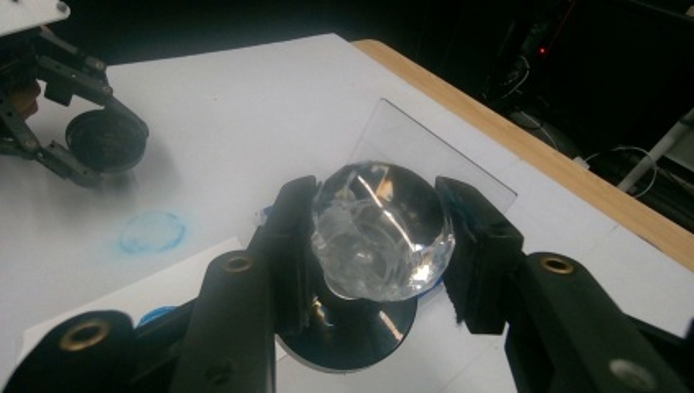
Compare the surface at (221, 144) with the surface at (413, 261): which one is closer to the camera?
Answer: The surface at (413, 261)
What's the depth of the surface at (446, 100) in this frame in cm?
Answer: 54.3 centimetres
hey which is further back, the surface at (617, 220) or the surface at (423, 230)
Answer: The surface at (617, 220)
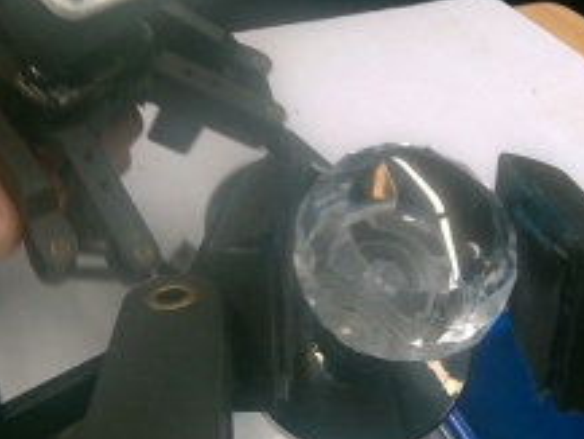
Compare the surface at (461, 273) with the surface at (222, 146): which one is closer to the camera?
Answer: The surface at (461, 273)
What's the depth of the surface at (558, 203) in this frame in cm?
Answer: 8.2 centimetres
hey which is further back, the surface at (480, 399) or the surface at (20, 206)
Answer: The surface at (480, 399)
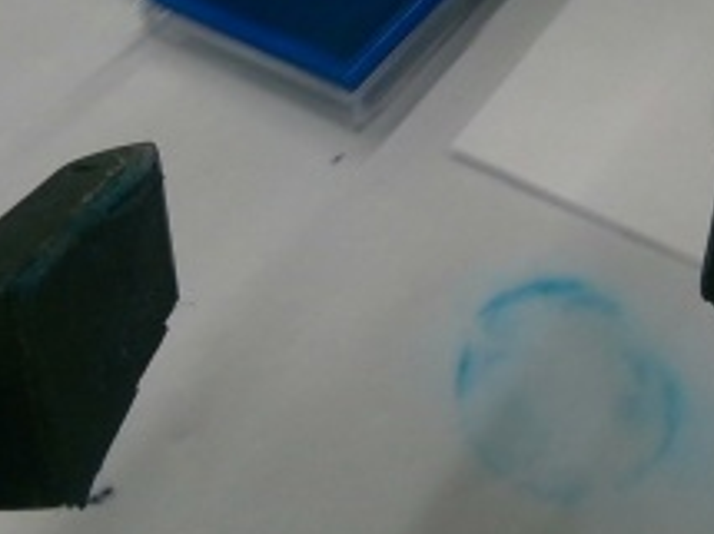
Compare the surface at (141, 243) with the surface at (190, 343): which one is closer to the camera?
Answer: The surface at (141, 243)
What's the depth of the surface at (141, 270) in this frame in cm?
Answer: 9.4 centimetres
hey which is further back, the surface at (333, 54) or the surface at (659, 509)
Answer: The surface at (333, 54)
